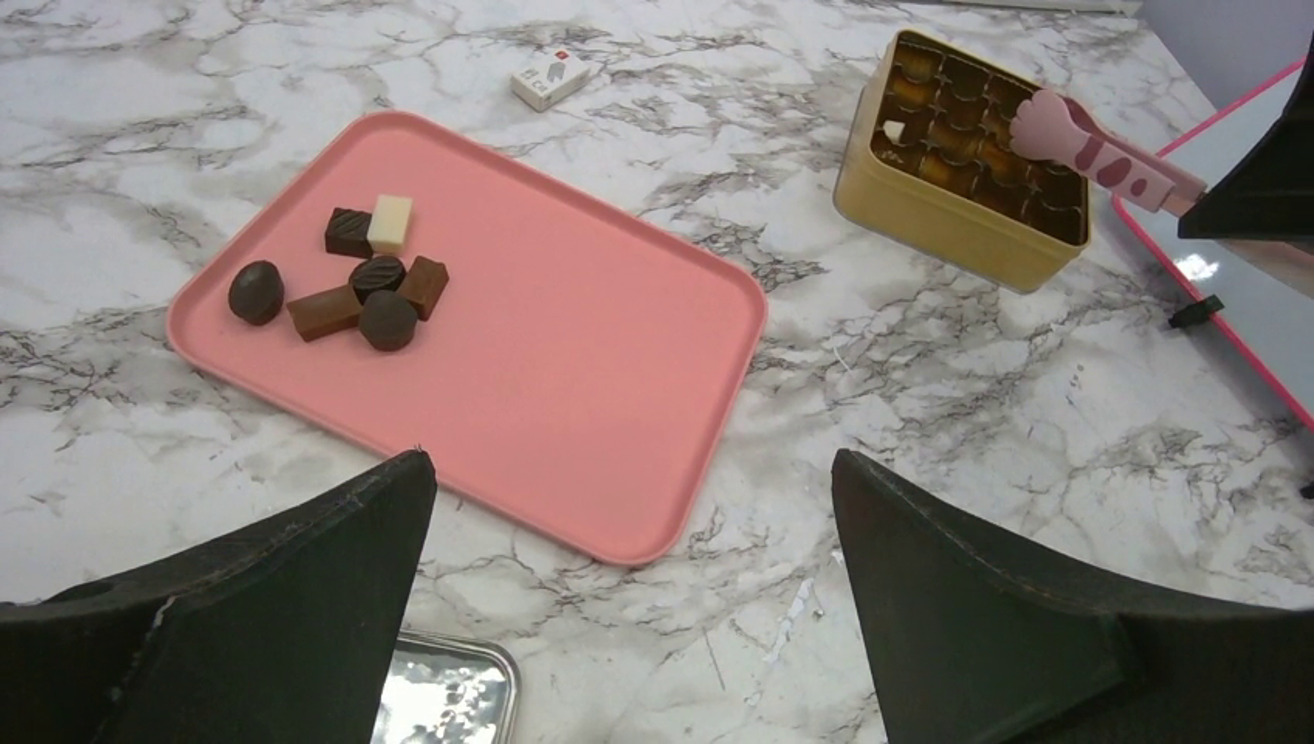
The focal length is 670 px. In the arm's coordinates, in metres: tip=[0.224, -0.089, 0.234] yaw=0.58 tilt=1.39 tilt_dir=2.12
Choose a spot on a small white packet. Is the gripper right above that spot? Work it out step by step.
Small white packet: at (550, 78)
Where the gripper would land: (557, 632)
Error right in the image ≈ -0.036 m
Error up in the image ≈ 0.390 m
Image right, in the arm's axes = (cos(yaw), sin(yaw)) = (cos(0.58), sin(0.58)) = (0.836, 0.548)
Image up, in the arm's axes = (-sin(yaw), cos(yaw)) = (-0.548, 0.836)
Move = error right × image right + error up × image up = -0.036 × (0.836, 0.548) + 0.390 × (-0.548, 0.836) = (-0.244, 0.306) m
Target = tip + move = (0.224, -0.089) + (-0.244, 0.306) = (-0.020, 0.217) m
Length of the move = √((-0.244)² + 0.306²) = 0.391 m
Lined up (within 0.02 m)? 0.391 ≥ 0.02, so no
